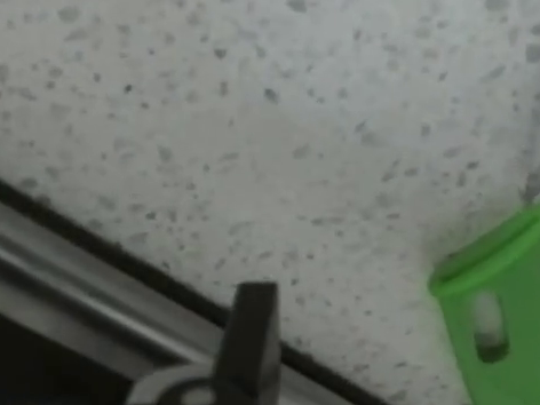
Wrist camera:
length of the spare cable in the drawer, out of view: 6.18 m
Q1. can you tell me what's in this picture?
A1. it's a dim close-up of a pale speckled countertop with a green plastic item on the right, a metallic edge at the lower left and a dark gripper-like part at the bottom.

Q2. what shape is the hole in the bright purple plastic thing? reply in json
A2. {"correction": "the plastic thing is green, not purple", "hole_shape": "rounded slot"}

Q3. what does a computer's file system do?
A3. it organizes how files are stored and found on a drive.

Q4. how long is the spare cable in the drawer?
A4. 6.18 m

Q5. Please tell me the depth of the point at [524, 356] as seen from the camera. Answer in cm. Format: JSON
A5. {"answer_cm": 20.4}

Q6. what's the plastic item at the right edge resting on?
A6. it's resting on the pale speckled surface.

